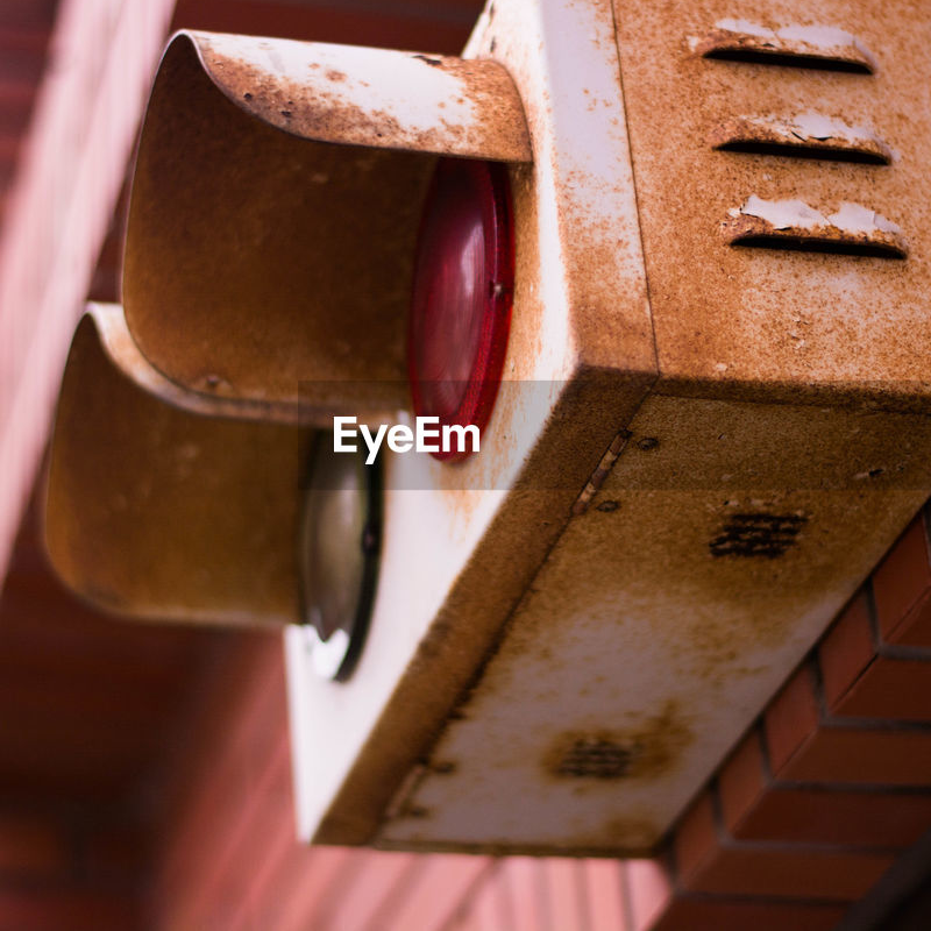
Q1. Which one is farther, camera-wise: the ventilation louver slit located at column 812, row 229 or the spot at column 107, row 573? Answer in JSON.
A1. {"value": "spot at column 107, row 573"}

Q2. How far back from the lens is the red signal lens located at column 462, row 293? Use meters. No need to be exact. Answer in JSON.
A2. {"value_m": 0.90}

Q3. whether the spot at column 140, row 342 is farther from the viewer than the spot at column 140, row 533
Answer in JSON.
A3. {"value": false}

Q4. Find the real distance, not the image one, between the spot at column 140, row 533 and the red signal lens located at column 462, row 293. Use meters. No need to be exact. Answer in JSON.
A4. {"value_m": 0.25}

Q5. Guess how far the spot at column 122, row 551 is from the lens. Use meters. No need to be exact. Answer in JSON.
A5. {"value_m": 1.10}

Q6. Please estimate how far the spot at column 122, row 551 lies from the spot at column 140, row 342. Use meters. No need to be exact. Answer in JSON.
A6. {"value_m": 0.17}

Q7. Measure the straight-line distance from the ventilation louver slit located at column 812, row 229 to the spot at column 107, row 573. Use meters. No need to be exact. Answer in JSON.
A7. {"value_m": 0.37}

